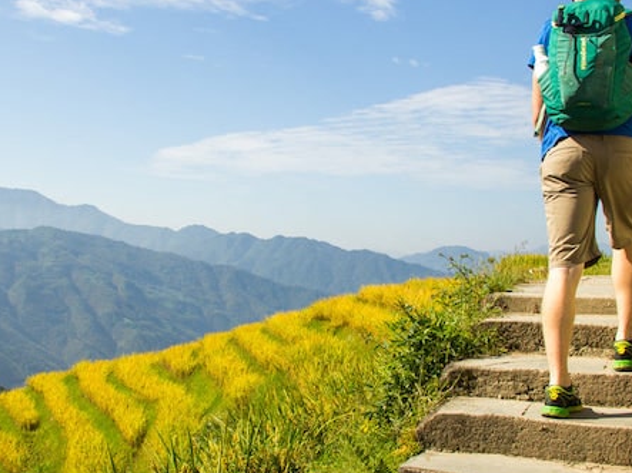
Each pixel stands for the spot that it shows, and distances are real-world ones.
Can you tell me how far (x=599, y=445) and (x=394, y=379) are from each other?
4.96 feet

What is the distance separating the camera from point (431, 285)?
849 centimetres

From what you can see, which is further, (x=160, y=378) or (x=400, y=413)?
(x=160, y=378)

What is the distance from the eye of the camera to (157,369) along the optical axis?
8.40 meters

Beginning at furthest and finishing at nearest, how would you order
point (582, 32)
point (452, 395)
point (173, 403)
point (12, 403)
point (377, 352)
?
point (12, 403) > point (173, 403) > point (377, 352) > point (452, 395) > point (582, 32)

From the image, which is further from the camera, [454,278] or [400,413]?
[454,278]

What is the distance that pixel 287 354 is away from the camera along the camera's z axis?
24.4 feet

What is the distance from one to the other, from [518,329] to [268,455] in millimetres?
1891

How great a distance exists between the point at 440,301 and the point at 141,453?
3139 mm

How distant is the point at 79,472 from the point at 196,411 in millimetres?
1200

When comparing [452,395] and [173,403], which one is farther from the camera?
[173,403]

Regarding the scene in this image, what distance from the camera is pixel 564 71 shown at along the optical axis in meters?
3.46

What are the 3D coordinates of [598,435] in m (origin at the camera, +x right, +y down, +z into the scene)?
(1.38, 0.98, 3.50)

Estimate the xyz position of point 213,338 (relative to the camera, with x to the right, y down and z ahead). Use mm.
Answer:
(-1272, 1265, 8867)

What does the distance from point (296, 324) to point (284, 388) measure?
81.0 inches

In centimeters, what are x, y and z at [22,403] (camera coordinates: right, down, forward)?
(-352, 201, 858)

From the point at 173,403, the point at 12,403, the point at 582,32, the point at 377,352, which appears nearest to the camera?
the point at 582,32

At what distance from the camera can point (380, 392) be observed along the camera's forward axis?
4.80m

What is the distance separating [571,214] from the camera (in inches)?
139

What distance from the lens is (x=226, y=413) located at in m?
6.22

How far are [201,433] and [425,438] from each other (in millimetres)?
2566

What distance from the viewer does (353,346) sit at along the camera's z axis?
693cm

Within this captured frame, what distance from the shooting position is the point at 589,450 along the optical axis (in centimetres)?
352
